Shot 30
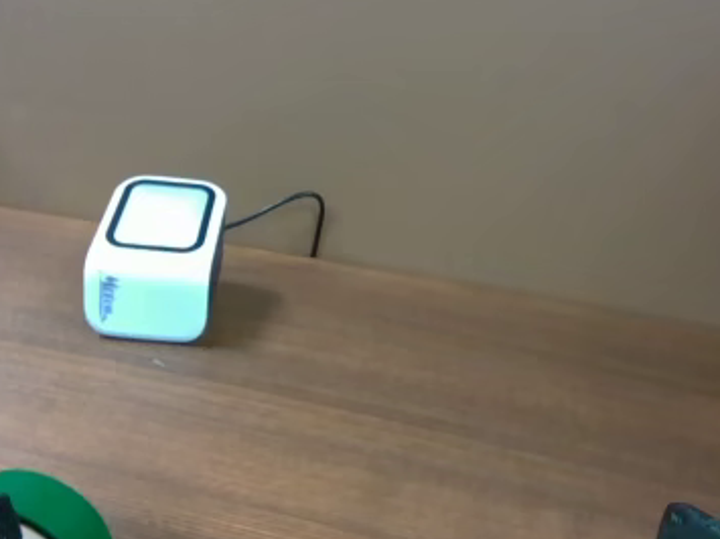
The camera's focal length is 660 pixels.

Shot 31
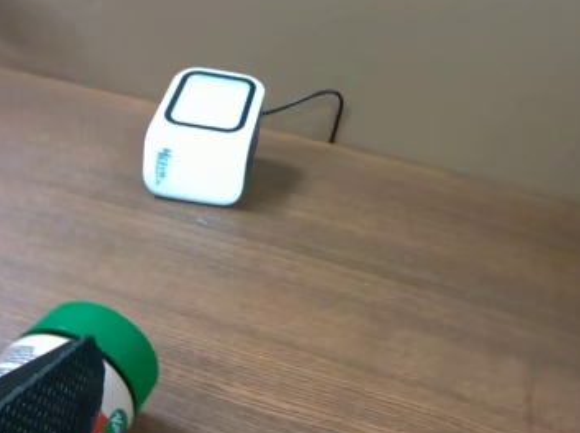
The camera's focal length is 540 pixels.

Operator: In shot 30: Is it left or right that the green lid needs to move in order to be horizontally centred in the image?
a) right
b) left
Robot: a
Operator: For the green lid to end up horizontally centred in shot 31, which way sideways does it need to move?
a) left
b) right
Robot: b
